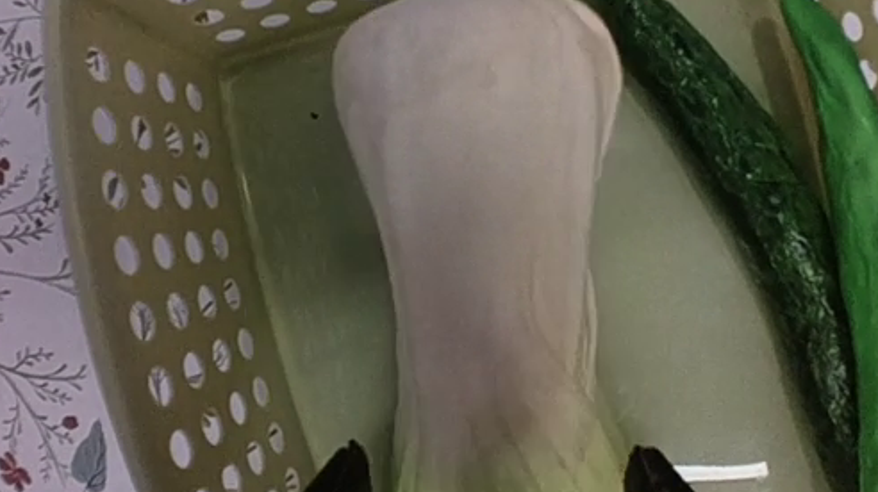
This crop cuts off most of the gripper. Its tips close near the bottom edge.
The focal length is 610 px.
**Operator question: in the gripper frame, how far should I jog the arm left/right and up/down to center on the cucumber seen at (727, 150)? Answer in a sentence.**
The alignment correction needed for the cucumber seen at (727, 150) in the end effector's frame is 6.5 cm to the right and 2.1 cm up.

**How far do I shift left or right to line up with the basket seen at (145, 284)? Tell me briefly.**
Estimate: 8.0 cm to the left.

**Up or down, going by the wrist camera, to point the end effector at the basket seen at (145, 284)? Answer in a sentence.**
Nudge it up.

